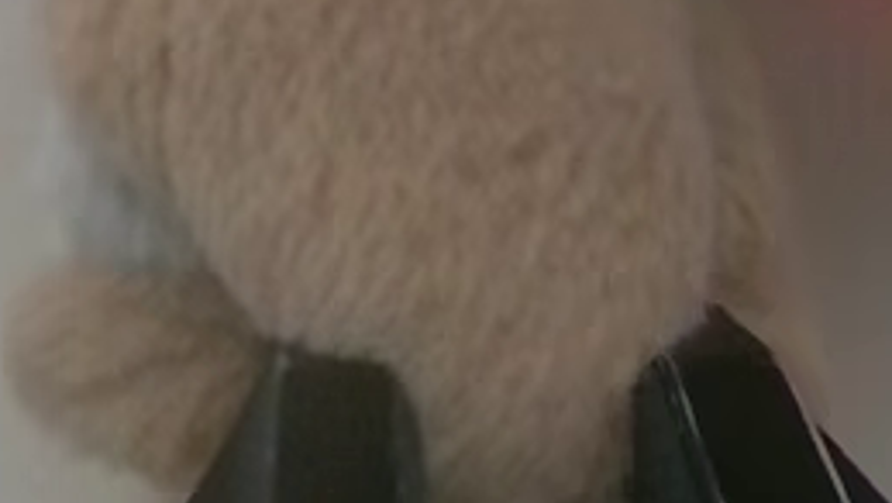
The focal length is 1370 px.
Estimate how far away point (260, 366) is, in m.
0.087
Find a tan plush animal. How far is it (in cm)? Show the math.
Pixel: (397, 70)
Opposite edges: (79, 145), (780, 253)
Size in pixels = sqrt((780 - 79)**2 + (253 - 145)**2) = 709 px
Real size ~ 4.7 cm
Distance from the camera = focal length * real size / size in pixels = 1370 * 4.7 / 709 = 9.1 cm
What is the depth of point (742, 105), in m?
0.092
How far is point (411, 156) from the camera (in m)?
0.081
